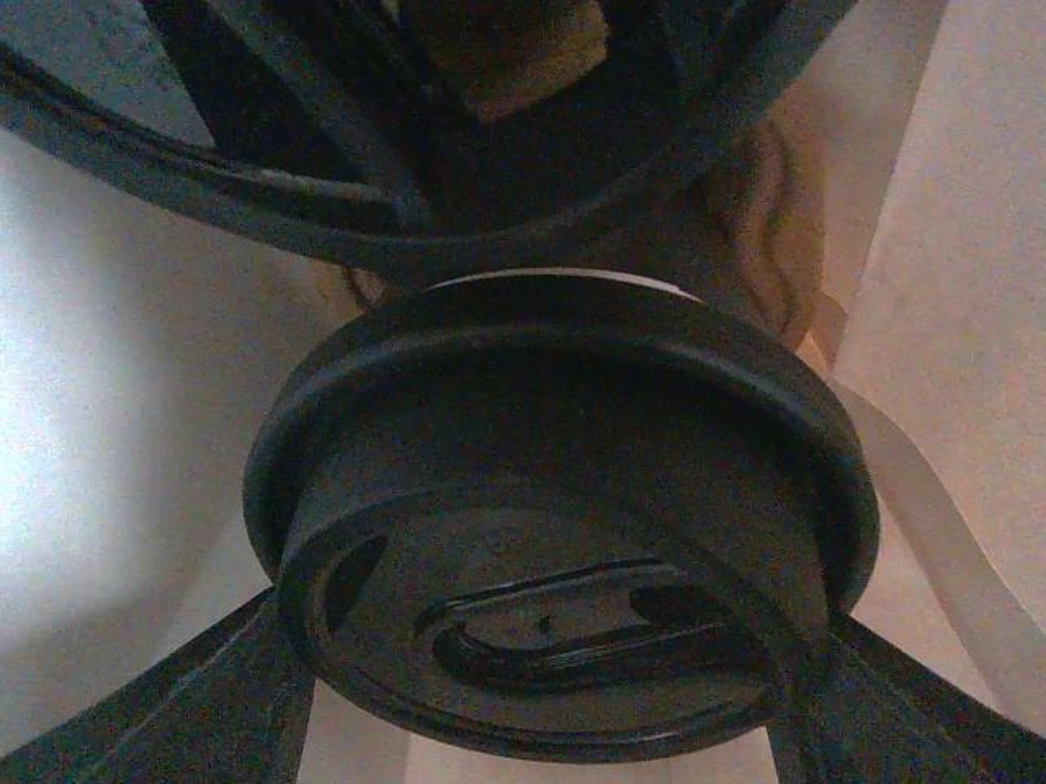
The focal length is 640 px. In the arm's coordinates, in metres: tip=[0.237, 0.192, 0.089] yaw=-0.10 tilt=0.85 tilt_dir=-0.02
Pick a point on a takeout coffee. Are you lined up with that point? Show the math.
Takeout coffee: pixel (554, 538)
Spot straight below the gripper: (535, 616)
Offset right in the picture ≈ -0.006 m, after correcting for the viewing angle (in raw pixels, the point is right of the landing spot)
Offset up in the picture ≈ 0.021 m
Picture right, in the arm's axes = (cos(yaw), sin(yaw)) = (cos(-0.10), sin(-0.10)) = (0.995, -0.100)
Picture up, in the arm's axes = (-sin(yaw), cos(yaw)) = (0.100, 0.995)
Move = offset right × picture right + offset up × picture up = -0.006 × (0.995, -0.100) + 0.021 × (0.100, 0.995) = (-0.004, 0.021) m
Goal = tip + move = (0.237, 0.192) + (-0.004, 0.021) = (0.233, 0.213) m
Distance to move = √((-0.004)² + 0.021²) = 0.021 m
Lined up (within 0.02 m)? 0.021 ≥ 0.02, so no
